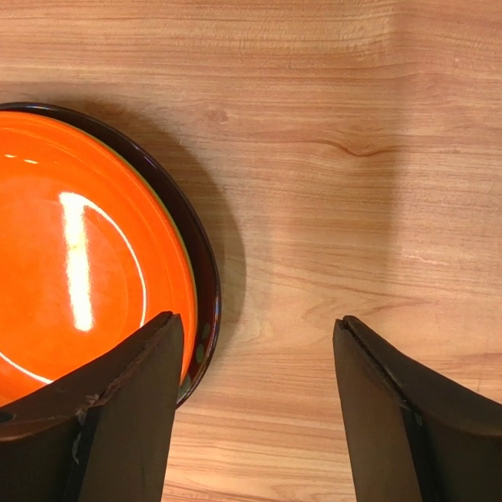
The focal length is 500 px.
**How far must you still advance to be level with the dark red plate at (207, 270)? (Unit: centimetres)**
4.7 cm

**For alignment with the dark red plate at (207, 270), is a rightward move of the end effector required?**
no

